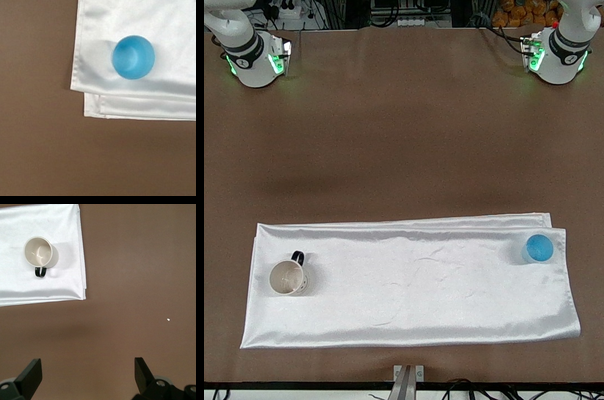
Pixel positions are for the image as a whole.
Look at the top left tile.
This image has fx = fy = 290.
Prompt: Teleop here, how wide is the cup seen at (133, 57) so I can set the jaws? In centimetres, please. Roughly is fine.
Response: About 7 centimetres, judging by the image.

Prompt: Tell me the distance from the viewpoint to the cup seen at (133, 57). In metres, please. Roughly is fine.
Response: The cup seen at (133, 57) sits about 0.48 metres away.

